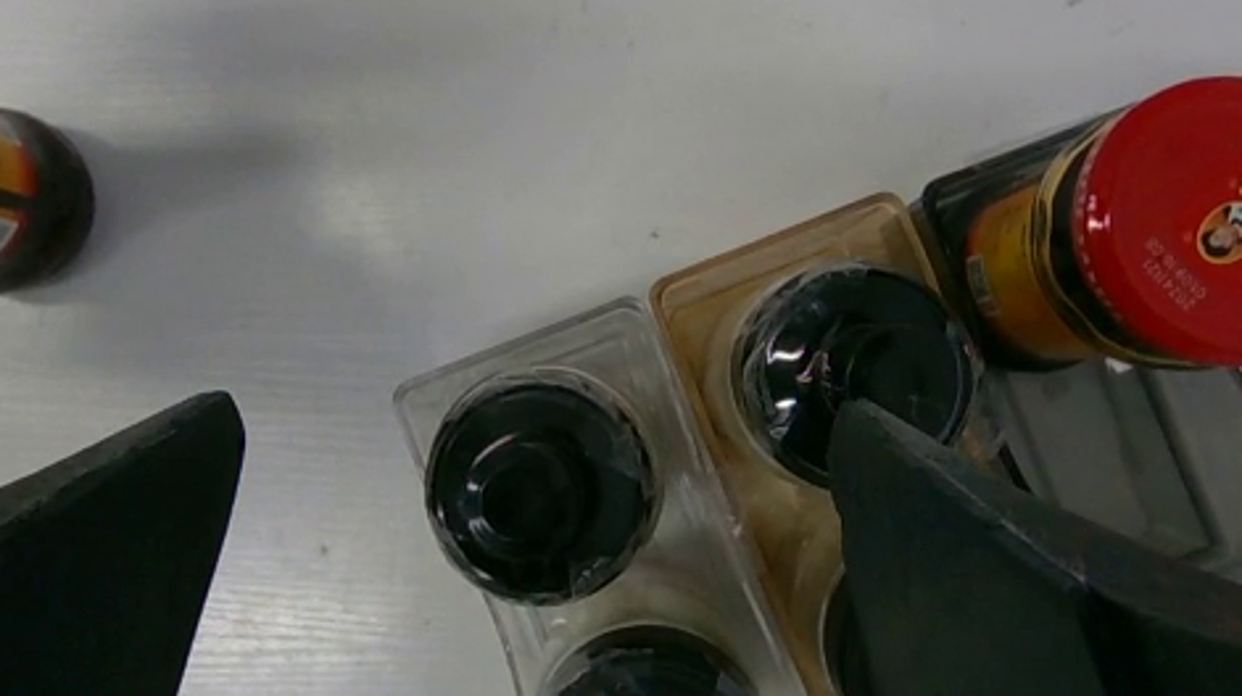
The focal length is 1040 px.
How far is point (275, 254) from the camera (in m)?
0.374
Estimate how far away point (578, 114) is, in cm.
37.3
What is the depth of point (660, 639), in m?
0.260
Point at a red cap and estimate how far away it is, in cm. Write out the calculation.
Pixel: (1227, 212)
Endpoints: (1227, 77), (1227, 365)
Apparent size = 365 - 77 = 288 px
Real size ≈ 6.4 cm
Distance from the camera = focal length · real size / apparent size = 1040 · 6.4 / 288 = 23.1 cm
